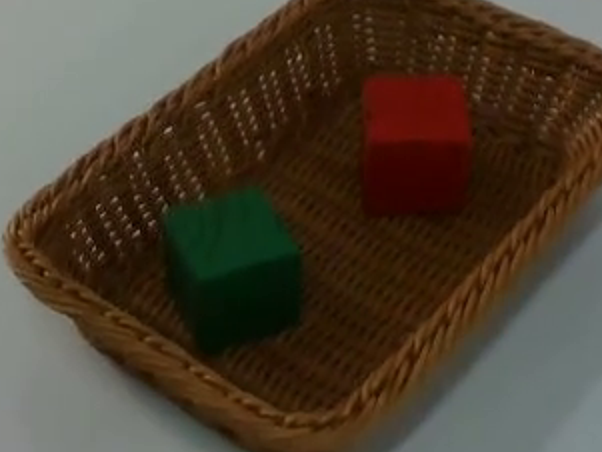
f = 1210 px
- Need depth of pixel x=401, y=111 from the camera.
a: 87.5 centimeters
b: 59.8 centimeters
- b
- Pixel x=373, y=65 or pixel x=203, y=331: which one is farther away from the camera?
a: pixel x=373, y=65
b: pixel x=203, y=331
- a
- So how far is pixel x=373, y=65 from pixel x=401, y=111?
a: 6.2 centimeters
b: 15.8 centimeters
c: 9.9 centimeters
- c
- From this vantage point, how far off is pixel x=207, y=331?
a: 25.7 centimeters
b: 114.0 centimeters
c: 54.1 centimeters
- c
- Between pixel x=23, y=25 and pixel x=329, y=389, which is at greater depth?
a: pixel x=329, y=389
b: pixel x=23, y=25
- b
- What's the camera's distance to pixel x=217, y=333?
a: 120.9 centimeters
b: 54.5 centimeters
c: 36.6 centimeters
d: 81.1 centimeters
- b
